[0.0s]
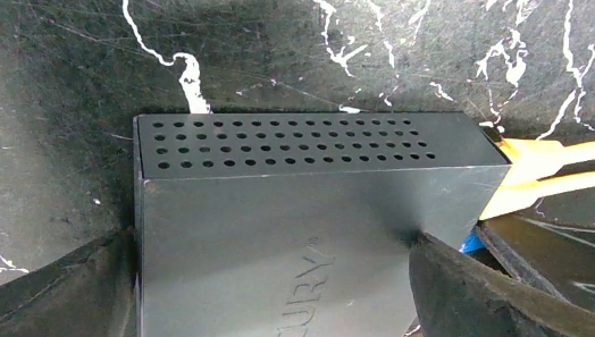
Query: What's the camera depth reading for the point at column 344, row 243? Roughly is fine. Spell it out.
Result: fourteen centimetres
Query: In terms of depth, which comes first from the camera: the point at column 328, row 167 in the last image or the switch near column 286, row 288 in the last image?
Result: the point at column 328, row 167 in the last image
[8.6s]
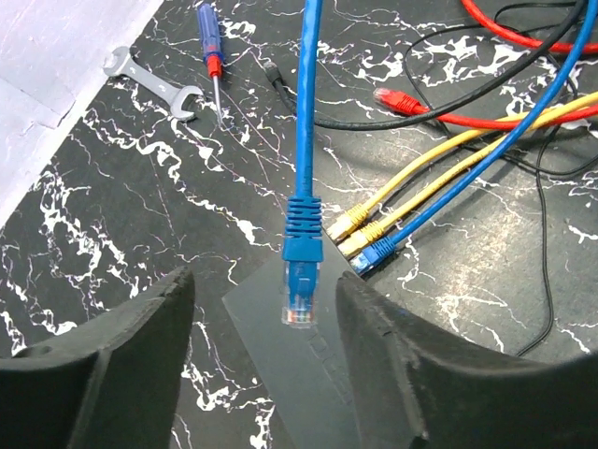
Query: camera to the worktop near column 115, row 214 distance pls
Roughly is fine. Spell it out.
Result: forty-five centimetres
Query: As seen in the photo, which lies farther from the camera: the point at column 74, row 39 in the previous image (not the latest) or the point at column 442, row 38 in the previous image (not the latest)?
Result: the point at column 442, row 38 in the previous image (not the latest)
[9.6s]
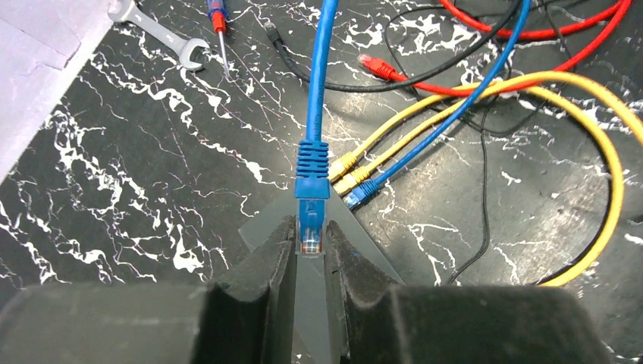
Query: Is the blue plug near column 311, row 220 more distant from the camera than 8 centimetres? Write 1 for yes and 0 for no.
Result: 1
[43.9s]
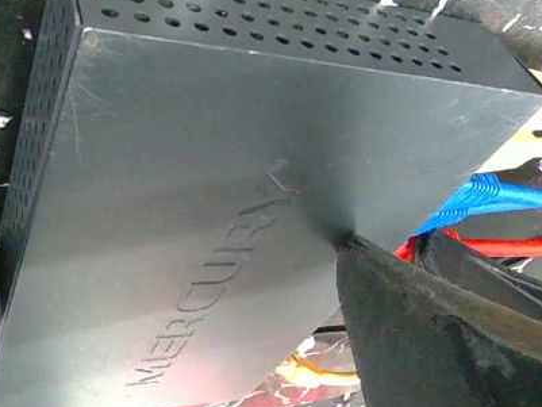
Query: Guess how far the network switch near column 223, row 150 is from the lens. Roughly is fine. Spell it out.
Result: eleven centimetres
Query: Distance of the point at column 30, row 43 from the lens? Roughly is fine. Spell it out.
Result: ten centimetres
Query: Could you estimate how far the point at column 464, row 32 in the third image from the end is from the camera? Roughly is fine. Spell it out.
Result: thirty-four centimetres
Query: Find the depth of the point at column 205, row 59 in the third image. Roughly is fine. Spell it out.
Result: forty-two centimetres
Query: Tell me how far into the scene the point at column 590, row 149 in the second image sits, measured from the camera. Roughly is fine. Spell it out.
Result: twenty-seven centimetres
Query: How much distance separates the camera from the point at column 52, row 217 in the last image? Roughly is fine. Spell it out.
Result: eleven centimetres
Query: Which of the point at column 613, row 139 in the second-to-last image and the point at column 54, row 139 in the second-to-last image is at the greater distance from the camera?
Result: the point at column 54, row 139 in the second-to-last image
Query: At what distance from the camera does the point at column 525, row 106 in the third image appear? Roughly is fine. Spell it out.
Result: twenty-nine centimetres
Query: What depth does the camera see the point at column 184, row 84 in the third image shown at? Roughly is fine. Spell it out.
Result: forty-two centimetres
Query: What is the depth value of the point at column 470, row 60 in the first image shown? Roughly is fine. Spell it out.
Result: fourteen centimetres
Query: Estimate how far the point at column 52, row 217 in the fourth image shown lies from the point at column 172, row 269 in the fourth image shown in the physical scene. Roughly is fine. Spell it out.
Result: four centimetres
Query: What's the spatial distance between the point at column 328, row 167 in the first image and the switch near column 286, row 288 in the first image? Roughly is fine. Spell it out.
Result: five centimetres
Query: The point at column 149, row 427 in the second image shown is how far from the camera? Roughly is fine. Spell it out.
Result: nine centimetres
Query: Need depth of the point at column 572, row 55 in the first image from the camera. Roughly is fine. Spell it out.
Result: fifteen centimetres
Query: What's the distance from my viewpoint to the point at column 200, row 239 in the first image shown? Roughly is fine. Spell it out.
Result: twelve centimetres
